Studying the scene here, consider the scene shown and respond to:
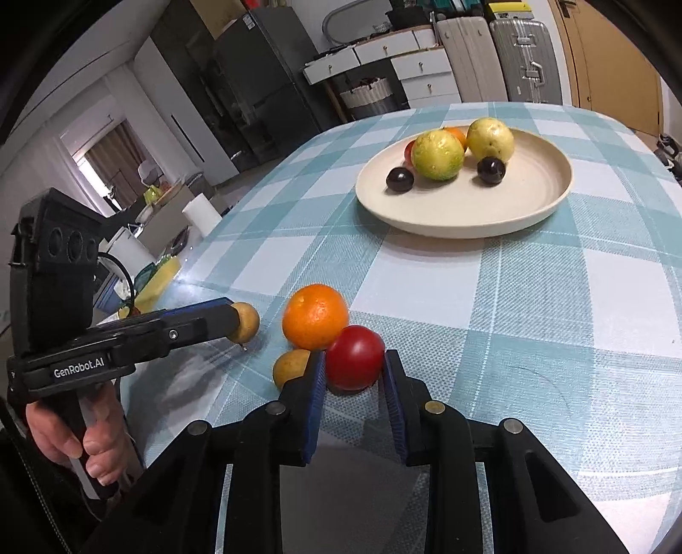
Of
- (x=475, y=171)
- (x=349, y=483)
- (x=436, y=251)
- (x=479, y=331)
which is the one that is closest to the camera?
(x=349, y=483)

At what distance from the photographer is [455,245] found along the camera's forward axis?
169 mm

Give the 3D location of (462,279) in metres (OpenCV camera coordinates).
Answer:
(0.066, -0.009, 0.150)

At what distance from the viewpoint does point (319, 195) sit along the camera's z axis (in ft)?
0.999

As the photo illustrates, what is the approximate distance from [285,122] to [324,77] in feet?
1.815

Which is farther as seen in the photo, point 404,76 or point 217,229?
point 404,76

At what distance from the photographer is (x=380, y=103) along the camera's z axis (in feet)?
4.555

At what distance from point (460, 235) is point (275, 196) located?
0.314 metres

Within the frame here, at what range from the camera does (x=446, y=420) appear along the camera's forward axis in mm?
71

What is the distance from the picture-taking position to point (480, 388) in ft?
0.355

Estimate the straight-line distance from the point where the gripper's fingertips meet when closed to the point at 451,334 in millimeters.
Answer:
54

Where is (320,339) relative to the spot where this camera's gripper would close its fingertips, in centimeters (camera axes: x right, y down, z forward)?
(-1.9, -1.3, 1.2)

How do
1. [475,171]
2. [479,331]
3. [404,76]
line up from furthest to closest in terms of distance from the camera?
1. [404,76]
2. [475,171]
3. [479,331]

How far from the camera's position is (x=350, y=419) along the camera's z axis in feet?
0.409

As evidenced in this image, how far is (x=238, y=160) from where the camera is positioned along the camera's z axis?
242.1 cm

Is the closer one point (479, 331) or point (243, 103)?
point (479, 331)

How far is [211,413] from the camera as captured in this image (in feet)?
0.526

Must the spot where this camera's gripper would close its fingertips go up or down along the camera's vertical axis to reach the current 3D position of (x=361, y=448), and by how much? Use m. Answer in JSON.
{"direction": "down", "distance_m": 0.038}

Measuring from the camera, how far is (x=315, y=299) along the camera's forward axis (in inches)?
5.65

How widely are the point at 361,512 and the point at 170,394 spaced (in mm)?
204

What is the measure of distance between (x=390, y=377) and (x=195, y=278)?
320 millimetres

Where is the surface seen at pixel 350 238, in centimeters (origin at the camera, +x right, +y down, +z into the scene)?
(-0.2, -4.9, 22.1)

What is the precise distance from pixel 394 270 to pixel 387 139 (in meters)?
0.288

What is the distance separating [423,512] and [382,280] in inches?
5.56

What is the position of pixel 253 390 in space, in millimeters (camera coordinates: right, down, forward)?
(-67, 64, 160)

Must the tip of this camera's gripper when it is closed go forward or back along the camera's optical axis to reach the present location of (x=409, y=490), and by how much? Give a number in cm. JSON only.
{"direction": "back", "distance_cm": 3.8}

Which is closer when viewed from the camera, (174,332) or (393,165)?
(174,332)
